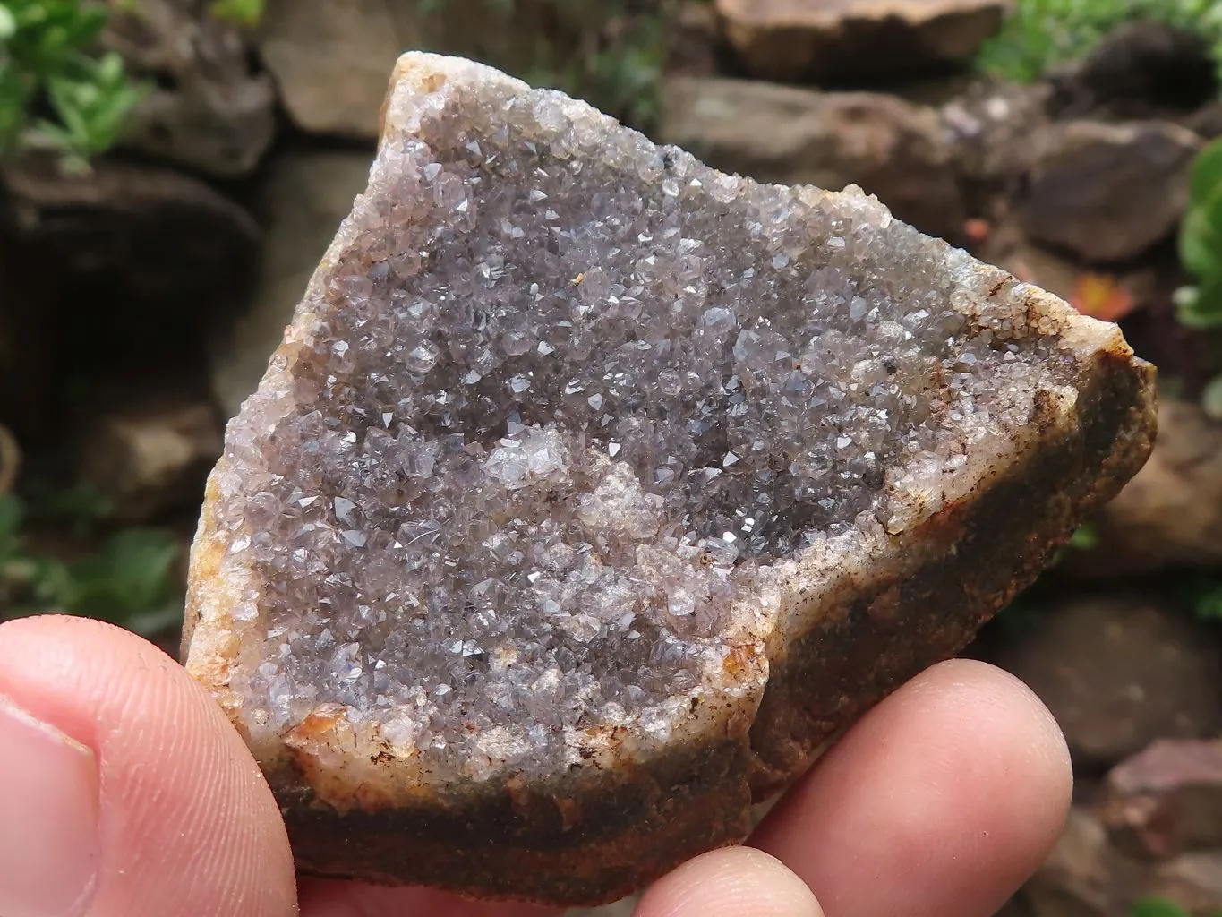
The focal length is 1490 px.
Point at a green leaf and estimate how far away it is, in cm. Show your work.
Position in the image: (124, 576)
Opposite edges: (69, 610), (176, 543)
Apparent size = sqrt((176 - 69)^2 + (610 - 543)^2) = 126 px
True size: about 6.3 cm
Distance from the camera = focal length * true size / apparent size = 1490 * 6.3 / 126 = 74.5 cm
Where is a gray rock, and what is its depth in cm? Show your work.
Position in the image: (821, 142)
Opposite edges: (662, 100), (956, 181)
Apparent size = sqrt((956 - 662)^2 + (181 - 100)^2) = 305 px
True size: about 18.6 cm
Distance from the camera = focal length * true size / apparent size = 1490 * 18.6 / 305 = 90.9 cm
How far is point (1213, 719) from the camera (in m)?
0.789
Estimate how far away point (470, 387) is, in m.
0.420
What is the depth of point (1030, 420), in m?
0.413
